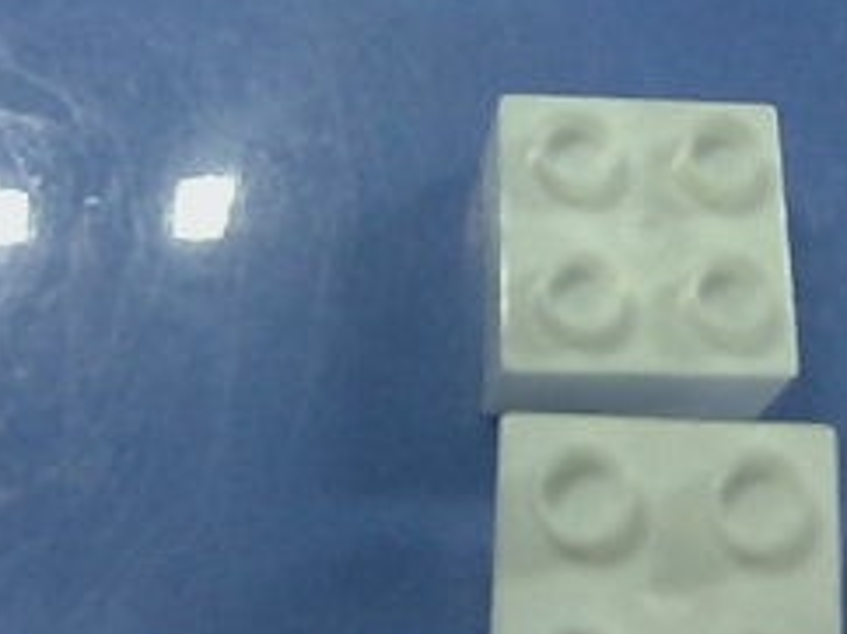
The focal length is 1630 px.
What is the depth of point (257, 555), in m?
0.177
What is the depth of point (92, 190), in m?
0.190
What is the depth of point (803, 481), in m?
0.150
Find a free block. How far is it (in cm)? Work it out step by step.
Location: (635, 243)
Edge pixels: (488, 255), (789, 255)
Apparent span = 789 − 488 = 301 px
Actual span ≈ 3.3 cm
Depth = focal length × actual span / apparent span = 1630 × 3.3 / 301 = 17.9 cm
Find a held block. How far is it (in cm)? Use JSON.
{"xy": [666, 604], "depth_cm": 14.6}
